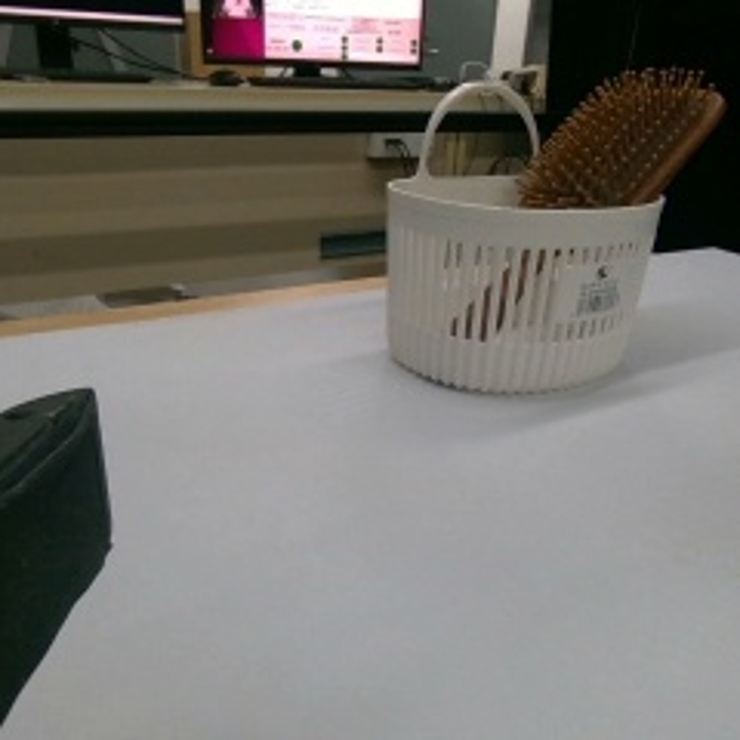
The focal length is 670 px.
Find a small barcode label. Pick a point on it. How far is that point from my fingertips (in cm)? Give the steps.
Where the fingertips would meet: at (412, 414), depth ≈ 11.4 cm
Small barcode label: at (596, 291), depth ≈ 34.5 cm
Forward = object depth - fingertip depth = 34.5 - 11.4 = 23.1 cm
Right of the fingertips ≈ 11.5 cm
Down from the fingertips ≈ -4.8 cm
Distance = √(forward² + right² + down²) = √(23.1² + 11.5² + (-4.8)²) = 26.2 cm
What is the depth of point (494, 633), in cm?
20.9
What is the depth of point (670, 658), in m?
0.201
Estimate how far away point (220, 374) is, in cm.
38.3
